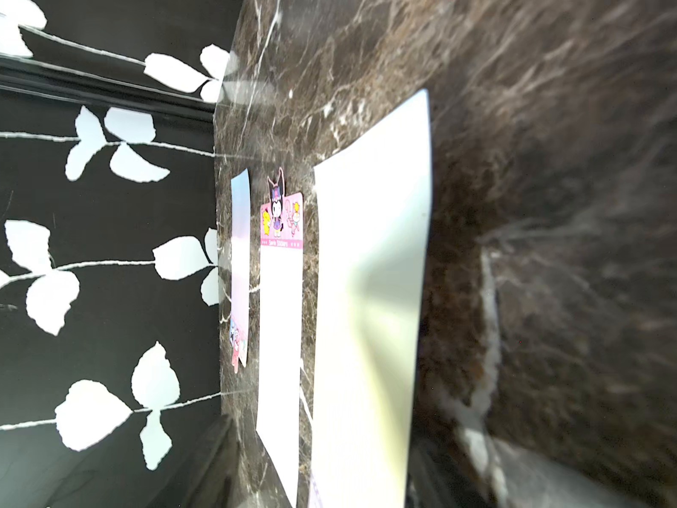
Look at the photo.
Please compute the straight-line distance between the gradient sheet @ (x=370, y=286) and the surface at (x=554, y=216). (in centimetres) 6.9 cm.
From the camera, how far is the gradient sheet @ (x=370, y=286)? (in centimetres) 12.5 cm.
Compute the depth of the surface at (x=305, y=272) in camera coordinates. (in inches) 7.1 in.
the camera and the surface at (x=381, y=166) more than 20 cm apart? No.
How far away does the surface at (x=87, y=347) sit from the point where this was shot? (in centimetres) 42.5 cm.
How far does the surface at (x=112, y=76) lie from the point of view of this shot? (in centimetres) 44.1 cm.
